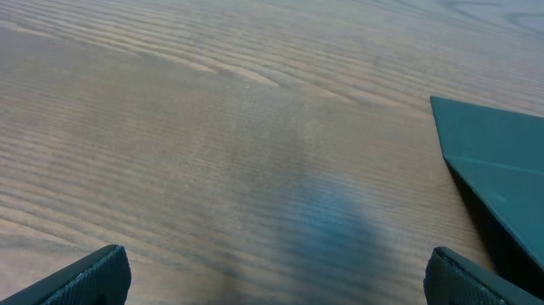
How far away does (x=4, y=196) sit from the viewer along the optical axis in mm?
211

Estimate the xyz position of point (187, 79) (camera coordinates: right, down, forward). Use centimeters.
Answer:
(-7.8, -6.7, 29.6)

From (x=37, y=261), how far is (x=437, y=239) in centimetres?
25.9

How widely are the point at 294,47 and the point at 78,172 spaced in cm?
23.6

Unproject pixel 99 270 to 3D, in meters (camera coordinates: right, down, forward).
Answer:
(-0.044, 0.030, 0.082)

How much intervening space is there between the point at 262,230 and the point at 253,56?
186 millimetres

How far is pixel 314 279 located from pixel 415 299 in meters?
0.065

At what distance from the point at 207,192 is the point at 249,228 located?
0.040 metres

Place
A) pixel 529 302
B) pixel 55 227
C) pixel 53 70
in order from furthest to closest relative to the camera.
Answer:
pixel 53 70
pixel 55 227
pixel 529 302

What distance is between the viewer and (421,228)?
0.233m

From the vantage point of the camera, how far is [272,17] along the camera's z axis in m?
0.375

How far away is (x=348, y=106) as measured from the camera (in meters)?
0.300

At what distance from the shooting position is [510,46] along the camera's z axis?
401mm

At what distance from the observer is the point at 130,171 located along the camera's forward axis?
23.3cm

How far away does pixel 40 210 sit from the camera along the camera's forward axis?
0.683ft

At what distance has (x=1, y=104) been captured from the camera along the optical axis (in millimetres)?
255

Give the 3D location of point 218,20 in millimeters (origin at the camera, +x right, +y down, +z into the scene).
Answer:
(-60, -147, 358)

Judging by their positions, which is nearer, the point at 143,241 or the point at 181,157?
the point at 143,241

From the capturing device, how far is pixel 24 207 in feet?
0.684

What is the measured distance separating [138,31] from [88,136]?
0.139m

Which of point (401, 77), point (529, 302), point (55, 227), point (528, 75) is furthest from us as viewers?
point (528, 75)

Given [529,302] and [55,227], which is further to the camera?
[55,227]
